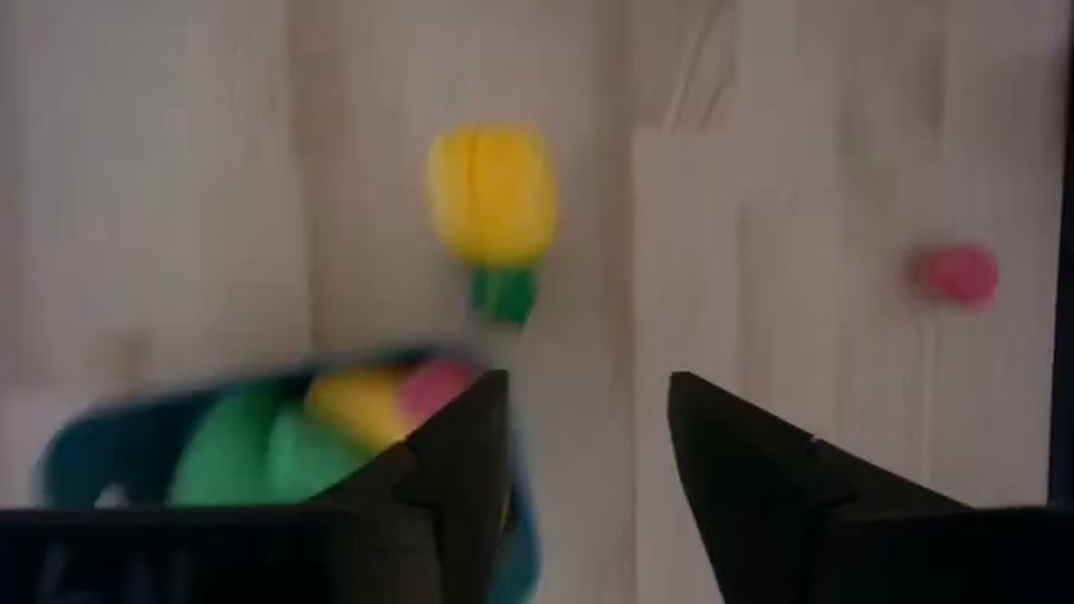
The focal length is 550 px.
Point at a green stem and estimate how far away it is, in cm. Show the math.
Position in the image: (504, 296)
Edges: (472, 295), (534, 295)
Apparent span = 534 - 472 = 62 px
Actual span ~ 2.5 cm
Depth = focal length * actual span / apparent span = 550 * 2.5 / 62 = 22.2 cm
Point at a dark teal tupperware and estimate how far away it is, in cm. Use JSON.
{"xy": [101, 462], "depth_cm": 18.5}
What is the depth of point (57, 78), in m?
0.220
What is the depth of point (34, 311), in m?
0.227
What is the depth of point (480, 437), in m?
0.077
